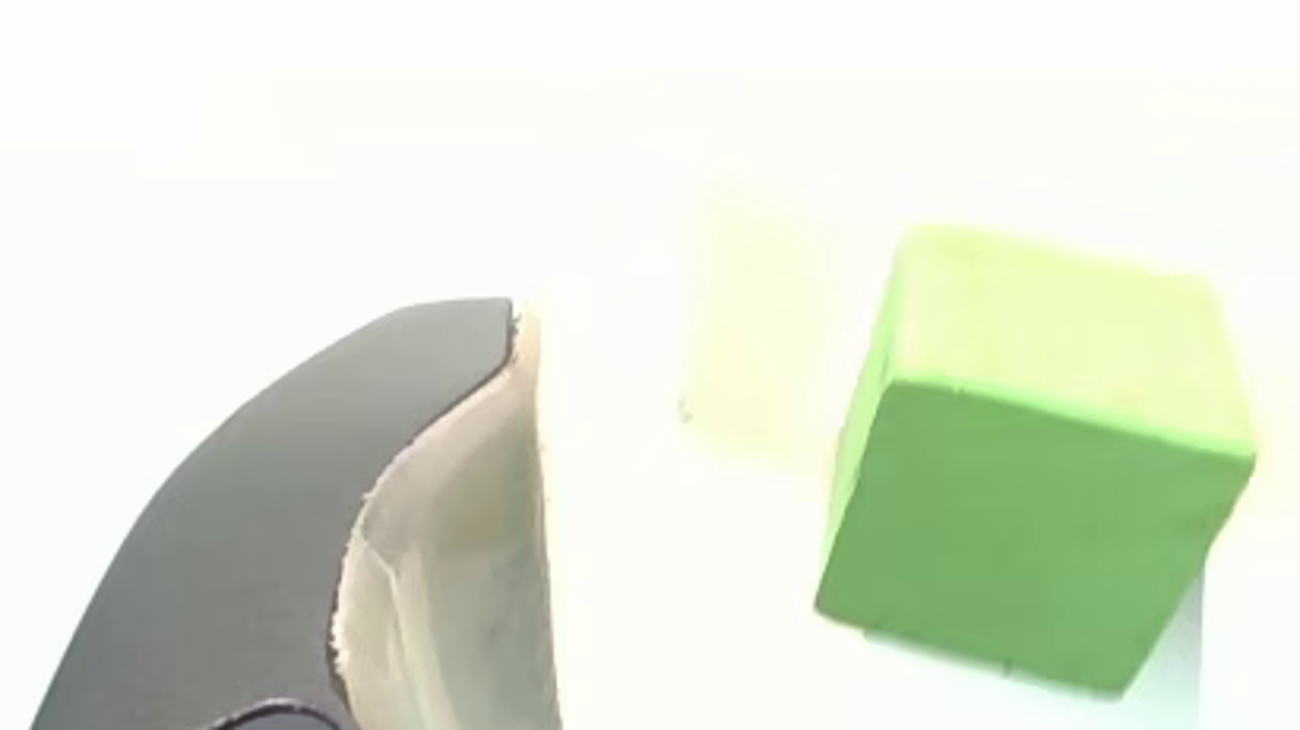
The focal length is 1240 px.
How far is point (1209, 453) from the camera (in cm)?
13.6
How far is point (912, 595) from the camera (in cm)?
15.9
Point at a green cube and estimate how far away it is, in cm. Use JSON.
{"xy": [1035, 453], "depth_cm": 14.2}
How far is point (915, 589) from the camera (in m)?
0.158
